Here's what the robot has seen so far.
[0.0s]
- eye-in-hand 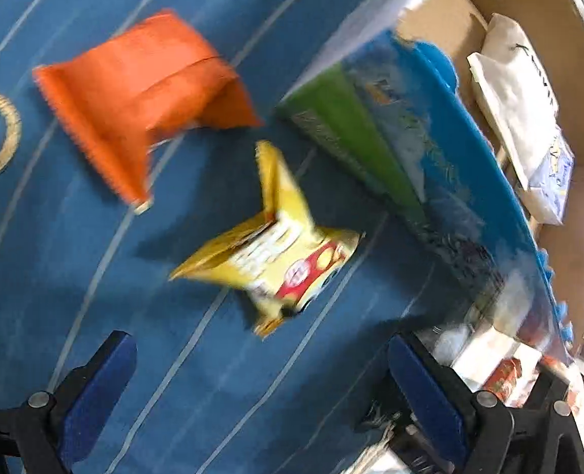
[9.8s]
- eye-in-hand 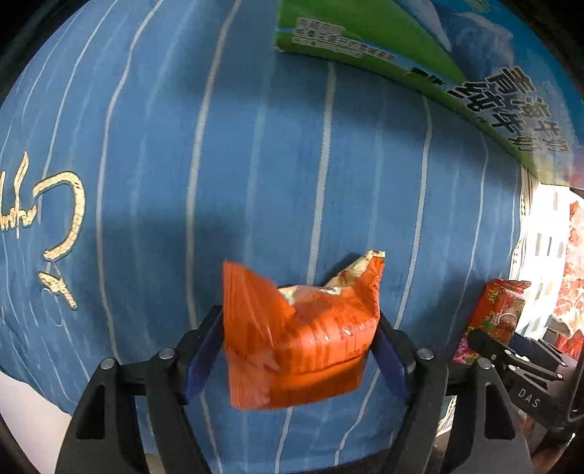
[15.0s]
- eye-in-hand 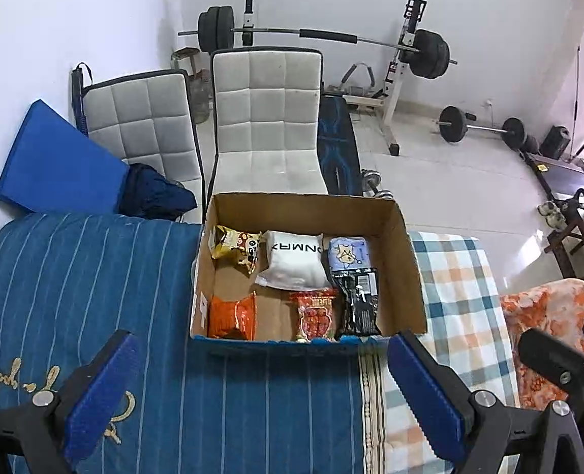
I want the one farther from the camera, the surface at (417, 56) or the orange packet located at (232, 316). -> The surface at (417, 56)
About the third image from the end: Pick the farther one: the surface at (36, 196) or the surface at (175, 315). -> The surface at (175, 315)
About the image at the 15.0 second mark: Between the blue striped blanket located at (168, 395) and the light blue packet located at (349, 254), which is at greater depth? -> The light blue packet
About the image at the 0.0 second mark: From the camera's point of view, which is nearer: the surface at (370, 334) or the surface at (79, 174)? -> The surface at (79, 174)
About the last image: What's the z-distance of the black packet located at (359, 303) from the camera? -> 519 millimetres
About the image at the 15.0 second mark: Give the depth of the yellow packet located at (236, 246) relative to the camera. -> 566 millimetres
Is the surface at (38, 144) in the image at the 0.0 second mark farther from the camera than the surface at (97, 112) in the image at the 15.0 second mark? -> No
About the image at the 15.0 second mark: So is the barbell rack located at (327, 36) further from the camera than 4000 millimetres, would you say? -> No
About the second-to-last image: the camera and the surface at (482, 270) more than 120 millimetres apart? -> Yes
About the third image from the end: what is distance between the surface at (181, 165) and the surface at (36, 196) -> 117 millimetres
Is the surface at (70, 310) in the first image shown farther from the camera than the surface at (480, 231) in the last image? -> No
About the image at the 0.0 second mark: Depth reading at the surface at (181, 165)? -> 209 millimetres
